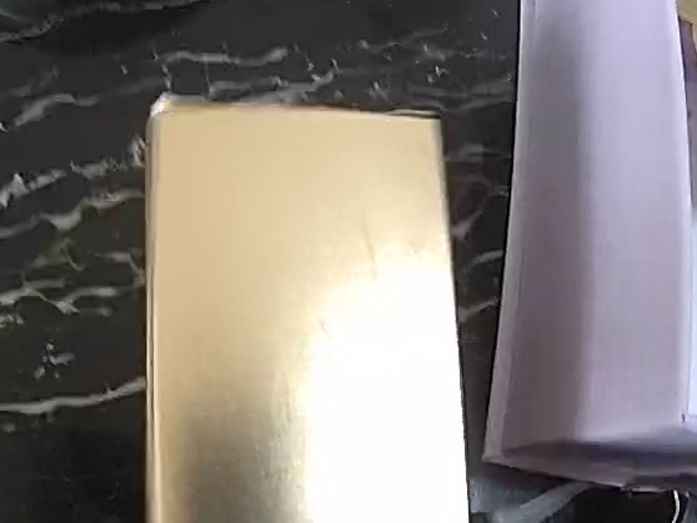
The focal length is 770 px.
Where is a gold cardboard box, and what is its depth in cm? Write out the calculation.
Pixel: (304, 330)
Opposite edges: (147, 451), (463, 442)
Span in pixels = sqrt((463 - 147)^2 + (451 - 442)^2) = 316 px
Real span ≈ 4.3 cm
Depth = focal length * real span / span in pixels = 770 * 4.3 / 316 = 10.5 cm
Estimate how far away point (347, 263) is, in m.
0.10
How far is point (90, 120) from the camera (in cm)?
14.6
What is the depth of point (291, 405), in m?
0.10
